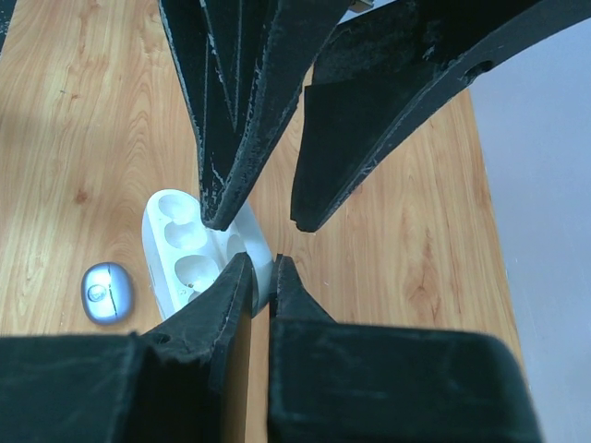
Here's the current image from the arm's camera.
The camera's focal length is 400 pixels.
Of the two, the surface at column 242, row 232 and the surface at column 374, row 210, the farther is the surface at column 374, row 210.
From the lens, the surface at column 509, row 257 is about 60.9 centimeters away.
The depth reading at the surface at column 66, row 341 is 3.3 centimeters.
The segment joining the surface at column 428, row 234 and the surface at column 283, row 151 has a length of 24.1 centimeters.
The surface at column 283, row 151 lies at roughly 54.1 centimeters from the camera.
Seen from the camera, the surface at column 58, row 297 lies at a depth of 38.8 centimeters.
